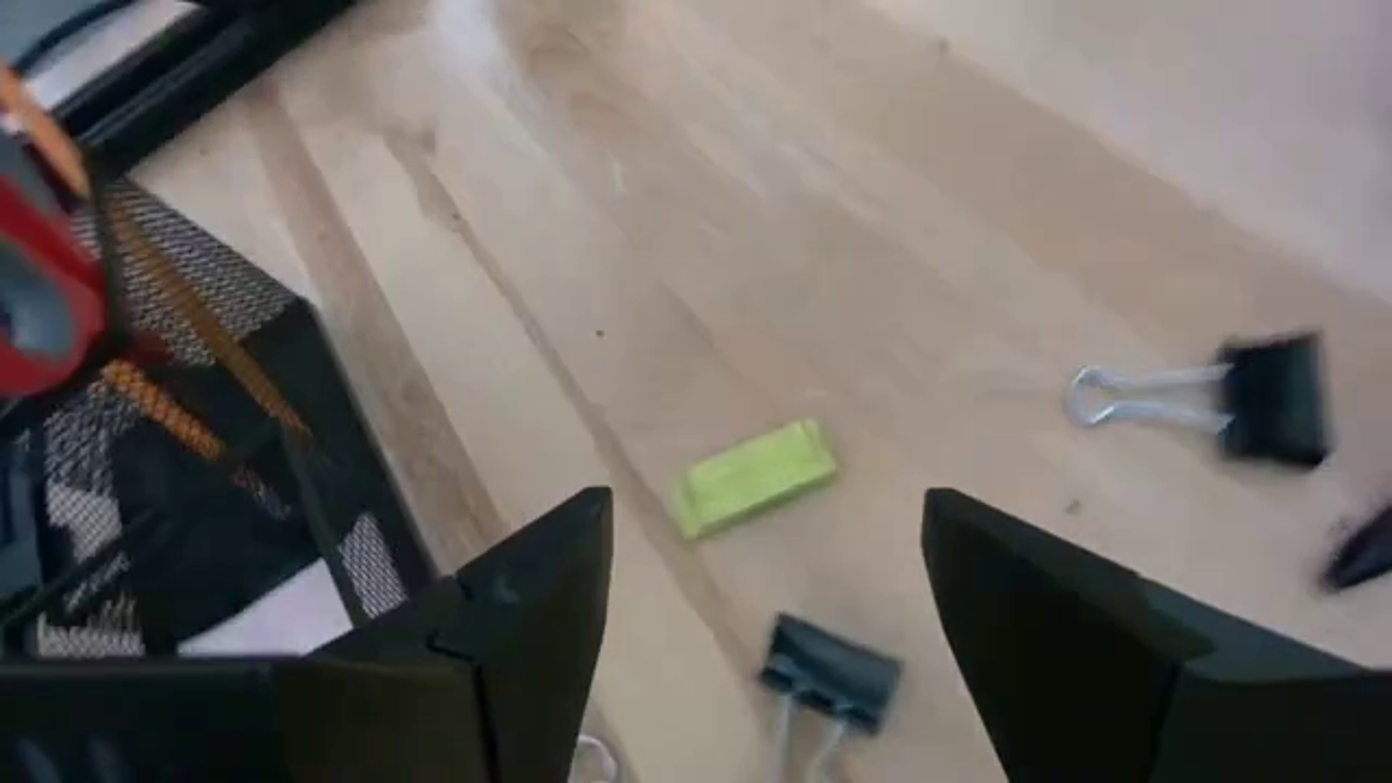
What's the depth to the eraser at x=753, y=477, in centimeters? 20.9cm
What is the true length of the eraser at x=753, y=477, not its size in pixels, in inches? 2.0in
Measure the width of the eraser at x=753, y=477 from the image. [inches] 0.8in
